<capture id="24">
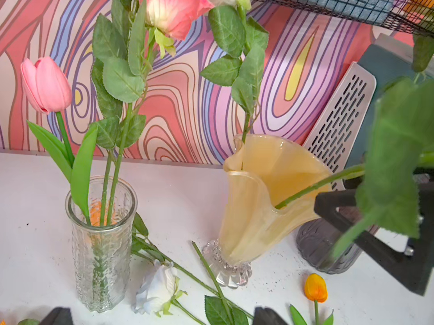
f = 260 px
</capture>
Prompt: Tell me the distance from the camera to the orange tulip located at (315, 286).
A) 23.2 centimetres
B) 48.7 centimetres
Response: B) 48.7 centimetres

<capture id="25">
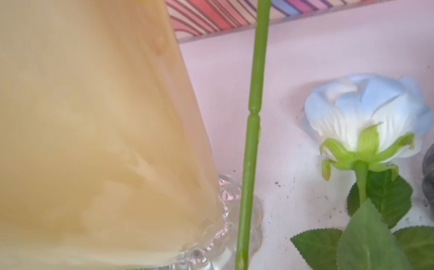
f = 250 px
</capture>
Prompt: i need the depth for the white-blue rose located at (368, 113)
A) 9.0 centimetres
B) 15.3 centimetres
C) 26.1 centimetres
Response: B) 15.3 centimetres

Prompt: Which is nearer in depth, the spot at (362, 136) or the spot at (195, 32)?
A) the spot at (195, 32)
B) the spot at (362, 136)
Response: B) the spot at (362, 136)

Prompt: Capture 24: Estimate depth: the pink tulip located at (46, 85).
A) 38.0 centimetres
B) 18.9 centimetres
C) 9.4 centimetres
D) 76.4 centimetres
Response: B) 18.9 centimetres

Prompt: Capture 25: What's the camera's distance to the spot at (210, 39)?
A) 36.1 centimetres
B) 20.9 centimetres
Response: A) 36.1 centimetres

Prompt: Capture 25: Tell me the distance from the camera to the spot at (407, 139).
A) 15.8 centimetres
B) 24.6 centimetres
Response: A) 15.8 centimetres

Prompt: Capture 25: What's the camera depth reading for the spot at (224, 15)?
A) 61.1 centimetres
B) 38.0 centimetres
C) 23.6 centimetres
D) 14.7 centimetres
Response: B) 38.0 centimetres

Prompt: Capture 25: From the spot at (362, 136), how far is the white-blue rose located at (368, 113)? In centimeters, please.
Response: 1.5 centimetres

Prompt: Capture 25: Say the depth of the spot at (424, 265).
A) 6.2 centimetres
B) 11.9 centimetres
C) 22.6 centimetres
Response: B) 11.9 centimetres

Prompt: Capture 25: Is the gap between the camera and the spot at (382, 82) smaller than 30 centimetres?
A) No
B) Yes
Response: B) Yes

